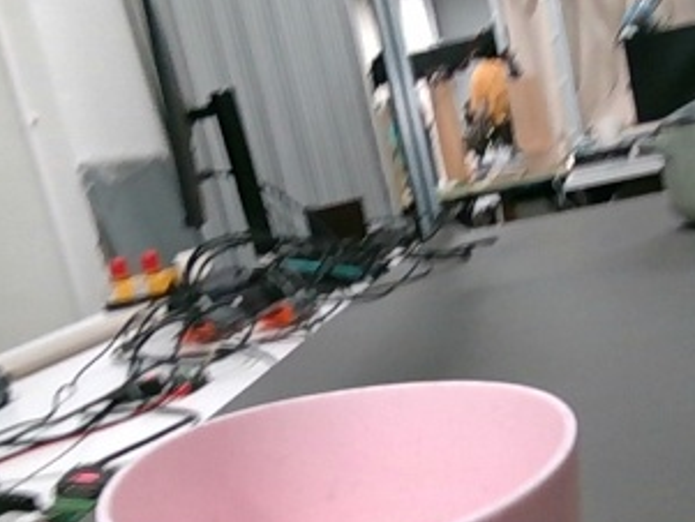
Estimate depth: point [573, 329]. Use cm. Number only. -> 74.0
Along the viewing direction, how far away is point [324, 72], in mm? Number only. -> 2916
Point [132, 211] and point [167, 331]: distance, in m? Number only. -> 1.502
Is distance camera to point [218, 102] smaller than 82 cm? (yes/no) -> no
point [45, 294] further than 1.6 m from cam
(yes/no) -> yes
